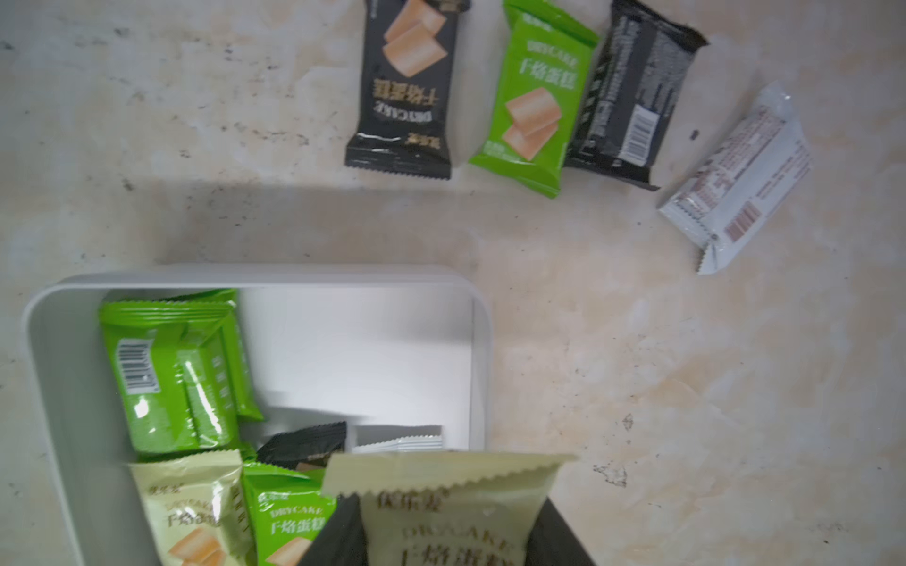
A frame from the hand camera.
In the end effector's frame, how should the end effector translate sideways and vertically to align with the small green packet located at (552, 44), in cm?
5.0 centimeters right, 12.1 centimeters up.
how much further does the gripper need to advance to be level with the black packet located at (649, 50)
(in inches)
~5.2 inches.
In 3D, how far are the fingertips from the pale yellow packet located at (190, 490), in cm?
~15.1 centimeters.
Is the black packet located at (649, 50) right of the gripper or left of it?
Right.
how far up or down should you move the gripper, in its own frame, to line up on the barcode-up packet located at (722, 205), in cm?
5.1 centimeters up.
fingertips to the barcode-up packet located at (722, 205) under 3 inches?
No.
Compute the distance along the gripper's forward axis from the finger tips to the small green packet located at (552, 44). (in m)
~0.128 meters.
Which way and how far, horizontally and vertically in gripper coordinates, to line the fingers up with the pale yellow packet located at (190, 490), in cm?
13.0 centimeters left, 6.5 centimeters down.
